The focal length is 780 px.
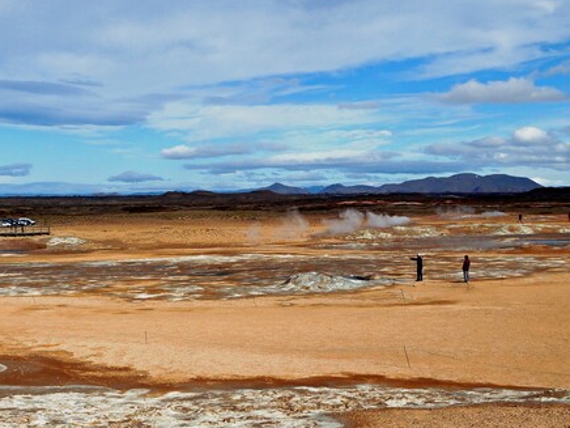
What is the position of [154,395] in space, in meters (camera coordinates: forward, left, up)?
(18.68, 3.16, -4.44)

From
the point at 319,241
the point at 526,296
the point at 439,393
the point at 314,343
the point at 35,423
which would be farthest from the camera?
the point at 319,241

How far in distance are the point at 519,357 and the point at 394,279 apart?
765 inches

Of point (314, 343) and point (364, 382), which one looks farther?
point (314, 343)

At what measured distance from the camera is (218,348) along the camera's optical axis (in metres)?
24.5

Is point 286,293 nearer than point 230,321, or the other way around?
point 230,321

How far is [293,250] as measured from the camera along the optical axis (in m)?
62.7

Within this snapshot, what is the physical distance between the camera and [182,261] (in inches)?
2178

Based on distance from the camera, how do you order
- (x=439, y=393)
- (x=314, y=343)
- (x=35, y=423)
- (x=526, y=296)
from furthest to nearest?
(x=526, y=296), (x=314, y=343), (x=439, y=393), (x=35, y=423)

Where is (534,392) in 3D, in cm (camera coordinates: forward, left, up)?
(1930, -580, -421)

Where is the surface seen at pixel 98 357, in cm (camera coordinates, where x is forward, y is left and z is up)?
(2301, 562, -436)

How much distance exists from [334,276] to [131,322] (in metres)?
13.8

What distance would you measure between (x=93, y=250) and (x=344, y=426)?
53.1m

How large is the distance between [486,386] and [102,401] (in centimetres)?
944

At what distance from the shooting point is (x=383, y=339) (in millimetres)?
26189

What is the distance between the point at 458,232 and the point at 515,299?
4417cm

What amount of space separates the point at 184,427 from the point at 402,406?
16.4 feet

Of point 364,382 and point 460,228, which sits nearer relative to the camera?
point 364,382

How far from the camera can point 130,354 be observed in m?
23.5

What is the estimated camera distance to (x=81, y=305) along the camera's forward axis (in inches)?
1353

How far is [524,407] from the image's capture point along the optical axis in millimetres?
17539

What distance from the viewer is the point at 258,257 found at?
56689 mm

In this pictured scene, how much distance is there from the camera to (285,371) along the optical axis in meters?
21.4
